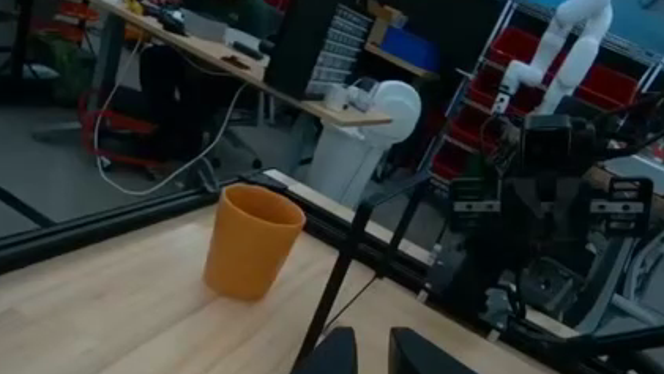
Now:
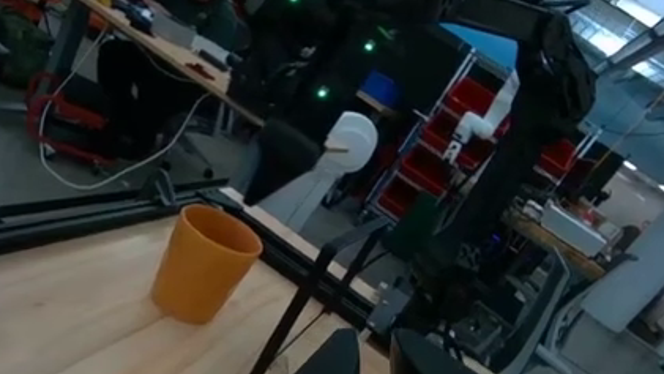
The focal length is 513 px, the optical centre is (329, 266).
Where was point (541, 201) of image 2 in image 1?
[603, 143]
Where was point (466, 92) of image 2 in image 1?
[508, 41]
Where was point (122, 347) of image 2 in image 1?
[181, 328]
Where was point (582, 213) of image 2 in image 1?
[652, 151]
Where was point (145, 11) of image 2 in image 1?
[176, 13]
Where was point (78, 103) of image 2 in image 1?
[126, 113]
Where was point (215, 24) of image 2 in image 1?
[248, 17]
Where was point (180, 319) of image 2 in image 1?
[234, 298]
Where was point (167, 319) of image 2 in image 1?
[221, 299]
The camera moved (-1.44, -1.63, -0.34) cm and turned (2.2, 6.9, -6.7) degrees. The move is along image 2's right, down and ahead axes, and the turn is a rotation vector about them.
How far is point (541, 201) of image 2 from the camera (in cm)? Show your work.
Match in image 1: (603, 143)
Lens distortion: small
With the camera's turn undone = (603, 143) rotated by (-2.2, -6.9, 6.7) degrees = (537, 197)
Disparity in x = 537 - 541 = -4 px, too small to triangulate
Estimated depth ~ 244.9 cm
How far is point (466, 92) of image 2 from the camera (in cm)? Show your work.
Match in image 1: (508, 41)
Lens distortion: small
With the camera's turn undone = (508, 41) rotated by (-2.2, -6.9, 6.7) degrees = (462, 89)
Disparity in x = 462 - 466 = -4 px, too small to triangulate
Estimated depth ~ 356.6 cm
